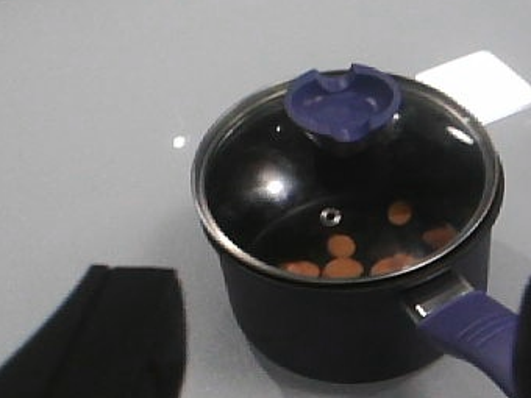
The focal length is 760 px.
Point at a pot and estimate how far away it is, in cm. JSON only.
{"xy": [297, 206], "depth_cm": 41.5}
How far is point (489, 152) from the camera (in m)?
0.43
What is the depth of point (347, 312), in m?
0.37
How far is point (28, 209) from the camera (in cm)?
55.5
